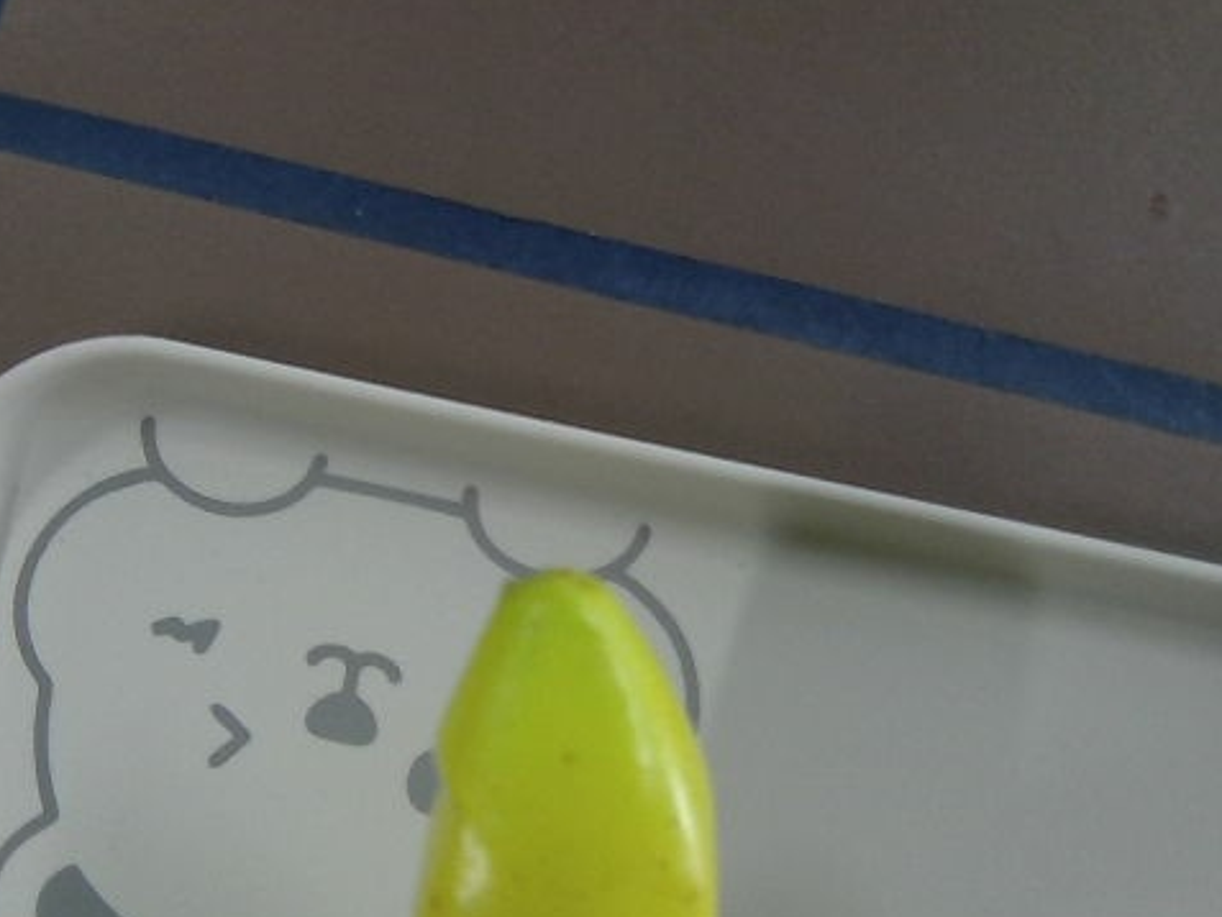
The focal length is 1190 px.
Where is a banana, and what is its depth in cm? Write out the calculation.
Position in the image: (567, 905)
Edges: (429, 854), (713, 854)
Size in pixels = 713 - 429 = 284 px
True size: about 3.5 cm
Distance from the camera = focal length * true size / size in pixels = 1190 * 3.5 / 284 = 14.7 cm
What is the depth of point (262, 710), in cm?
19.4
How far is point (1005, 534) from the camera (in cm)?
18.9
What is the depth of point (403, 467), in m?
0.196
